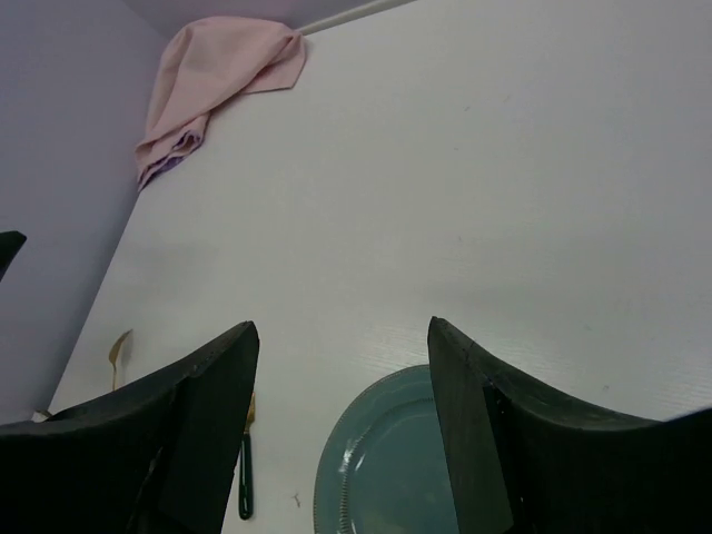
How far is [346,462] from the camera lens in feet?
1.264

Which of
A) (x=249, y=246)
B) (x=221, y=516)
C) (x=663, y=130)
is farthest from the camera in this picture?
(x=249, y=246)

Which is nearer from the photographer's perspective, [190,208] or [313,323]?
[313,323]

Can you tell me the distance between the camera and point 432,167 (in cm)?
45.8

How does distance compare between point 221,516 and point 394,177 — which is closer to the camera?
point 221,516

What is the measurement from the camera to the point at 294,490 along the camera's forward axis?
0.421m

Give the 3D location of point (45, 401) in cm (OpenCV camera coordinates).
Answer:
(-55.1, 23.0, 76.4)

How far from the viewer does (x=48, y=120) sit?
725mm

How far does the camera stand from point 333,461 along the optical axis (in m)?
0.390

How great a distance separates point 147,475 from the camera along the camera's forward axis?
0.071 meters

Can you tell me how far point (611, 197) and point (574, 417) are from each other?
340 millimetres

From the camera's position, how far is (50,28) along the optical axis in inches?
28.12

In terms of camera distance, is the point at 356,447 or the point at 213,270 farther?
the point at 213,270

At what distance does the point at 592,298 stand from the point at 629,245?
0.049 metres

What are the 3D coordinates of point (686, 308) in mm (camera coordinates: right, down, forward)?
(224, 26, 296)

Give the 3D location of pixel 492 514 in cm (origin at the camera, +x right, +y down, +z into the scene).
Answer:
(2.5, 4.5, 8.0)

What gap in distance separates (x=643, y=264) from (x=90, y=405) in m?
0.354

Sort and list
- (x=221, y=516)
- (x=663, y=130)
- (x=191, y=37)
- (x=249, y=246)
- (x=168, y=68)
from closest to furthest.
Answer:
(x=221, y=516) < (x=663, y=130) < (x=249, y=246) < (x=191, y=37) < (x=168, y=68)

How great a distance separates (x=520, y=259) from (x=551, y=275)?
29 millimetres

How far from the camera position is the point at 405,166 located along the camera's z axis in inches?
18.87

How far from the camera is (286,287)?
0.517 metres

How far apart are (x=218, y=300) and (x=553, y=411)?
554mm

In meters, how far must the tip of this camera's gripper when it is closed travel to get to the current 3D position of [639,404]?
0.249

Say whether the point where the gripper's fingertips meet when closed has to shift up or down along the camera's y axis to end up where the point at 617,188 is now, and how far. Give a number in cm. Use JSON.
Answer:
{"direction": "up", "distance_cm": 8.4}

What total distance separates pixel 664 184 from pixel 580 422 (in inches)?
13.66

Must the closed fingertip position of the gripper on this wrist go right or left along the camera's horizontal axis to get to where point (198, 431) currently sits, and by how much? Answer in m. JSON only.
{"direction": "left", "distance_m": 0.029}

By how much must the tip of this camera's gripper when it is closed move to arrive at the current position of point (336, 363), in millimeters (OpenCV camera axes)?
(-17, 74, 293)
